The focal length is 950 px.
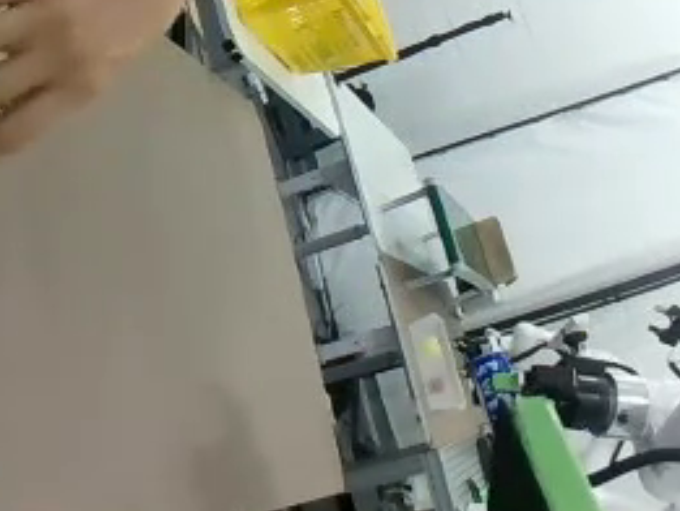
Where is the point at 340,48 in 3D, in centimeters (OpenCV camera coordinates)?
(0.5, -40.7, 183.3)

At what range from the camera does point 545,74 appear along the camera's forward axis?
4.664 meters

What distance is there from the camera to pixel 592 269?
4494 millimetres

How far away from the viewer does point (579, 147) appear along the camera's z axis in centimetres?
456.9

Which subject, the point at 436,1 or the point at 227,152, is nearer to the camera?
the point at 227,152

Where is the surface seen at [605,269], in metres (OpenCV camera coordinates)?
(1.296, 0.081, 4.474)

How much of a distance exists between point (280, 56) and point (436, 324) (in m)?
1.588

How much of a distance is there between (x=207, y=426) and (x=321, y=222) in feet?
11.148

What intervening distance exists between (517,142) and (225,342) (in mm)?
3818

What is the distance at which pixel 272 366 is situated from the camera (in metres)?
1.180

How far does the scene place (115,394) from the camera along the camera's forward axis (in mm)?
789

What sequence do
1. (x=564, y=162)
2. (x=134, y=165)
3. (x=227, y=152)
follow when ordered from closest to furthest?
1. (x=134, y=165)
2. (x=227, y=152)
3. (x=564, y=162)

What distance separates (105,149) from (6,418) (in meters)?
0.351

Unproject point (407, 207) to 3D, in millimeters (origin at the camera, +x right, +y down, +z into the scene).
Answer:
(243, -168, 3339)

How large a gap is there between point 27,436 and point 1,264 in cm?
13.3

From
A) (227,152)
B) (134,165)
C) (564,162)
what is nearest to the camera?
(134,165)

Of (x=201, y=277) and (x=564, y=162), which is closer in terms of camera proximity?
(x=201, y=277)

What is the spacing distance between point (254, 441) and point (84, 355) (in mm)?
341

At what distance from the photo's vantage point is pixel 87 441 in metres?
0.728

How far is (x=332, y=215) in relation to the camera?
4.337m

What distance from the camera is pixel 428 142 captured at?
482.1 centimetres

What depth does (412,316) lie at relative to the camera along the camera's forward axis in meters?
2.941
